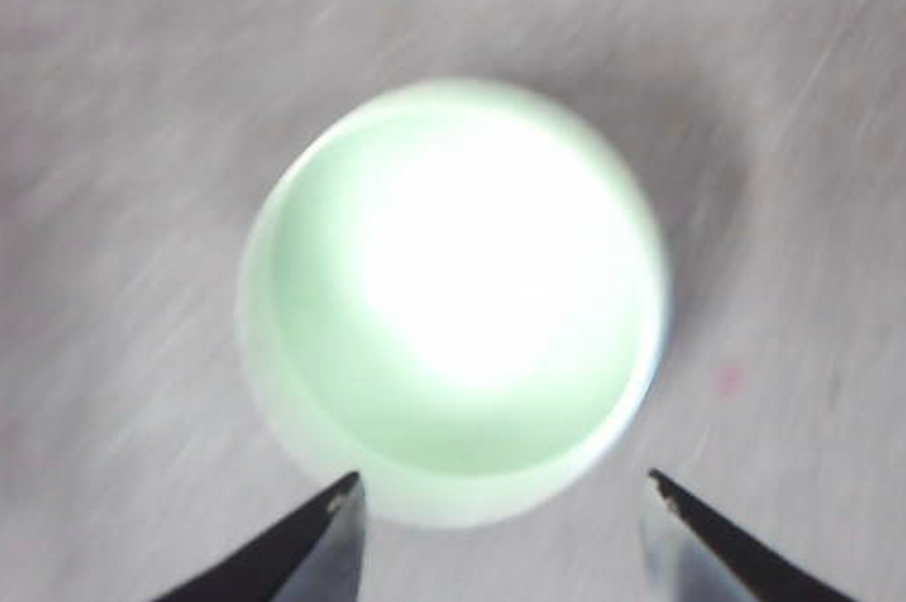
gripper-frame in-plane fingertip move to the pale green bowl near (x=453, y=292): 20 mm to the left and 28 mm down.
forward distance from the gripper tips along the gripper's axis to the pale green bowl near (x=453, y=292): 190 mm.
